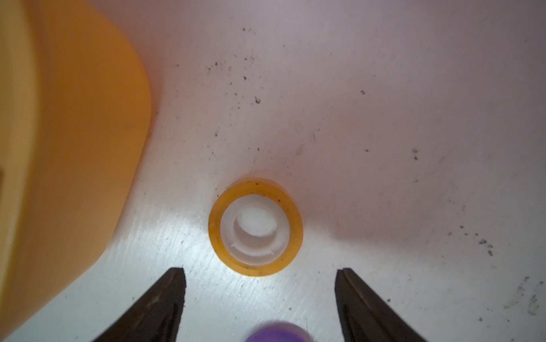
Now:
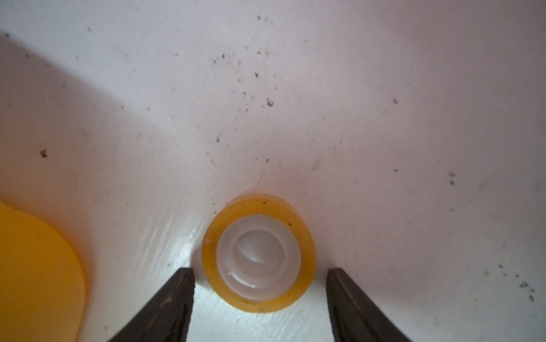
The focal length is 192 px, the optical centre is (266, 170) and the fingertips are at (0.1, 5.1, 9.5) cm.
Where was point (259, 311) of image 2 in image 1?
[259, 275]
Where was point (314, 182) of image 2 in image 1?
[299, 164]
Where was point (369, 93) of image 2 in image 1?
[340, 87]
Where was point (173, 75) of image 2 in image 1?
[176, 83]
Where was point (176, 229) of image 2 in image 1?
[186, 211]
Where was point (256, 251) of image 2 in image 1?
[253, 225]
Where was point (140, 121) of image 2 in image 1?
[151, 124]
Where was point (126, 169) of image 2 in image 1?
[142, 164]
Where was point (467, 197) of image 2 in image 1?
[429, 170]
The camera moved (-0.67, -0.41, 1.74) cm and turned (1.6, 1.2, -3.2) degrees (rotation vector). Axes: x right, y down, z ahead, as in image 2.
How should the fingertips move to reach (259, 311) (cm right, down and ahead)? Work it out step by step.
In image 1: (259, 275)
Lens distortion: small
With the camera's turn undone = (259, 275) rotated by (-1.6, -1.2, 3.2) degrees = (249, 282)
Parallax in y = 282 - 311 = -29 px
Pixels from centre = 282 - 170 = 112 px
Depth = (focal length * move down - pixels from centre * move ahead) / parallax = (192 * (-0.41) - 112 * 1.74) / (-29) = (-78.72 - 194.88) / (-29) = -273.6 / (-29) = 9.4 cm
Right of the camera: about -0.3 cm
Down from the camera: about 6.5 cm
Offset = (right, down, depth) - fingertips = (-0.3, 6.5, 9.4) - (0.1, 5.1, 9.5) = (-0.4, 1.4, -0.1) cm
Between the fingers? maybe
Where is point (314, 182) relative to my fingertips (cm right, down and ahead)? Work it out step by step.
In image 1: (299, 164)
Lens distortion: small
With the camera's turn undone = (299, 164) rotated by (-1.6, -1.2, 3.2) degrees = (295, 171)
Parallax in x = 295 - 314 = -19 px
Pixels from centre = 295 - 266 = 29 px
Depth = (focal length * move right - pixels from centre * move ahead) / parallax = (192 * (-0.67) - 29 * 1.74) / (-19) = (-128.64 - 50.46) / (-19) = -179.1 / (-19) = 9.4 cm
Right of the camera = (x - centre x) * depth / focal length = (314 - 266) * 9.4 / 192 = 2.4 cm
Down from the camera = (y - centre y) * depth / focal length = (182 - 170) * 9.4 / 192 = 0.6 cm
Offset = (right, down, depth) - fingertips = (2.4, 0.6, 9.4) - (0.1, 5.1, 9.5) = (2.3, -4.5, -0.1) cm
Between the fingers? no
